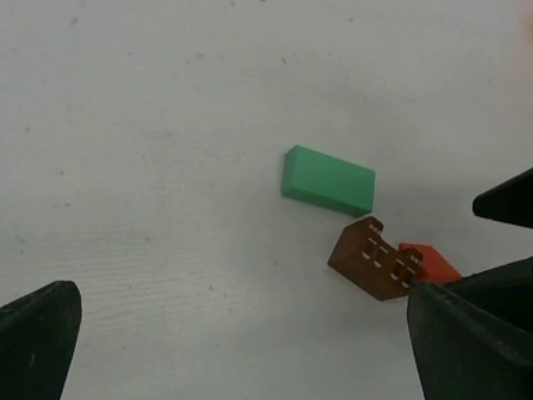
**Robot gripper fingers open to 60 millimetres: is the green block at pixel 323,180 narrow enough to fit between them?**
yep

**is the green block at pixel 323,180 down or up from the brown notched block at pixel 379,268 in the frame**
up

